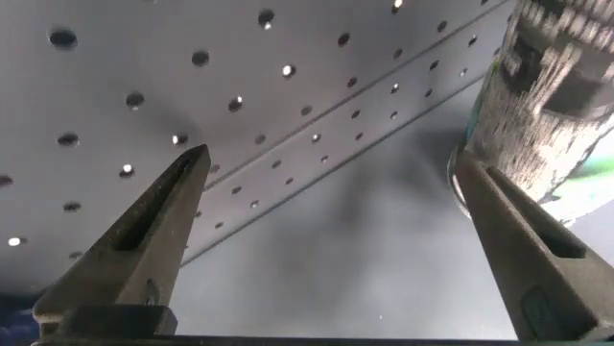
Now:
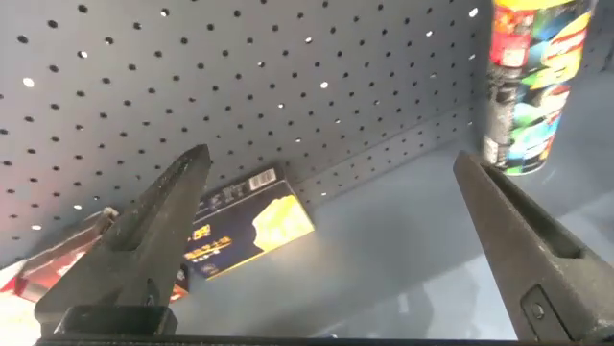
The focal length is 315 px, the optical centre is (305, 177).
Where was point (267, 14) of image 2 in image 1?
out of view
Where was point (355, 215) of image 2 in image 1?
[231, 298]
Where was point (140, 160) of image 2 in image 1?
out of view
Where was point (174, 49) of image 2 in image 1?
out of view
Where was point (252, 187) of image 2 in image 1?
out of view
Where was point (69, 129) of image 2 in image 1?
out of view
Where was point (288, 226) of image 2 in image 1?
out of view
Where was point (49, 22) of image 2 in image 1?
out of view
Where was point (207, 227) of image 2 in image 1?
out of view
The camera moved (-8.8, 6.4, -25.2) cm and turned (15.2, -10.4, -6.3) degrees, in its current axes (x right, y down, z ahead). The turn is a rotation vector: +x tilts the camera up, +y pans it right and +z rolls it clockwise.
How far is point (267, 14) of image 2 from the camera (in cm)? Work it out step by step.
In image 1: out of view, so can't triangulate
Depth ≈ 28.6 cm
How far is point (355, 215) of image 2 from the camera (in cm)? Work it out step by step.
In image 1: (231, 298)
Lens distortion: small
Without the rotation = (231, 298) rotated by (-15.2, 10.4, 6.3) degrees = (264, 394)
Parallax in y = 394 − 215 = 179 px
Pixels from centre = 394 − 177 = 217 px
Depth = (focal length × move down − pixels from centre × move ahead) / parallax = (315 × 6.4 − 217 × (-25.2)) / 179 = (2016 − (-5468.4)) / 179 = 7484.4 / 179 = 41.8 cm
